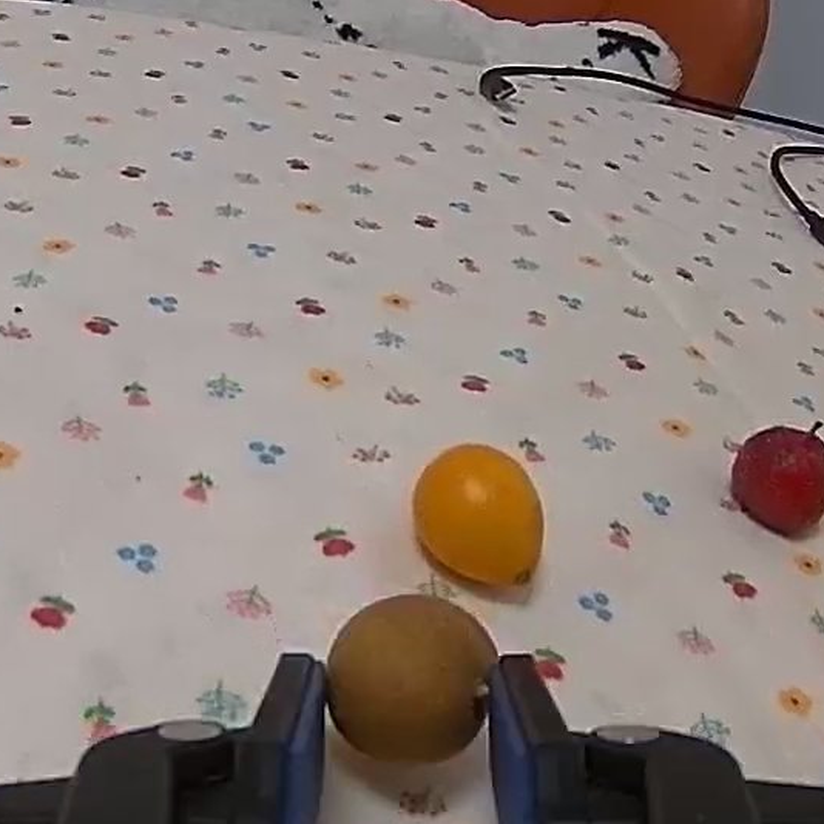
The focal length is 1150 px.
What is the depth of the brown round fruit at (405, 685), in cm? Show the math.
Real size ~ 2.4 cm
Opposite edges: (389, 759), (425, 595)
Apparent size = sqrt((425 - 389)**2 + (759 - 595)**2) = 168 px
Distance from the camera = focal length * real size / apparent size = 1150 * 2.4 / 168 = 16.4 cm
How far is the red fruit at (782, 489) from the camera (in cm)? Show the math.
Real size ~ 2.5 cm
Opposite edges: (782, 426), (782, 533)
Apparent size = 533 - 426 = 107 px
Distance from the camera = focal length * real size / apparent size = 1150 * 2.5 / 107 = 26.9 cm
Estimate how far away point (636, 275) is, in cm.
36.5
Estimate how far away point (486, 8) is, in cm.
90.3
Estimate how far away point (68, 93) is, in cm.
36.5
